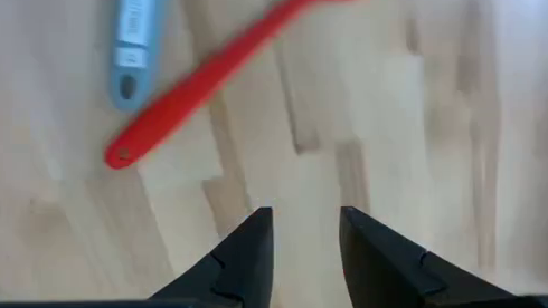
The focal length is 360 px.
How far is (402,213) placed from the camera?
24.6 cm

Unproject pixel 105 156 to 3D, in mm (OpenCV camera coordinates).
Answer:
(-86, 1, 186)

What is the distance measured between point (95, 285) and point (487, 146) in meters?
0.266

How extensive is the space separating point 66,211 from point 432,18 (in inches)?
9.20

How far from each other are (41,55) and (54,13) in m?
0.020

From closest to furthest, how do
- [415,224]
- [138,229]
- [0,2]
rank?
1. [0,2]
2. [138,229]
3. [415,224]

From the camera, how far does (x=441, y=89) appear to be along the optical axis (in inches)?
9.01

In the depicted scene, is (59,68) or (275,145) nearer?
(59,68)

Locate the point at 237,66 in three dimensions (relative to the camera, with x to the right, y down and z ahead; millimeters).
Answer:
(-19, -46, 192)

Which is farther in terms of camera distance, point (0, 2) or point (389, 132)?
point (389, 132)

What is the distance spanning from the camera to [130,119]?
189mm

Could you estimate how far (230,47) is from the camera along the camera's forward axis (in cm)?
19.0

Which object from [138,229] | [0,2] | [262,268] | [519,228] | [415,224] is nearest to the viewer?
[262,268]

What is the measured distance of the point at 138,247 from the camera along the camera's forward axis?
0.680 ft

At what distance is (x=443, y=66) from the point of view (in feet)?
0.739

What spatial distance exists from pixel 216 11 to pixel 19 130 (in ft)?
0.372

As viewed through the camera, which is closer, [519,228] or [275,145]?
[275,145]

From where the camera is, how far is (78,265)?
0.202 meters

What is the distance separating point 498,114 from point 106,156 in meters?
0.246

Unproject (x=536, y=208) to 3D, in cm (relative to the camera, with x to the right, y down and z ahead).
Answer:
(20.2, 4.2, 27.4)

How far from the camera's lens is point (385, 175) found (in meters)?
0.235

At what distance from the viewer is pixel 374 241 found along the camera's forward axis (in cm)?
8.0

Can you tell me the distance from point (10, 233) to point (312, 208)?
0.548 ft
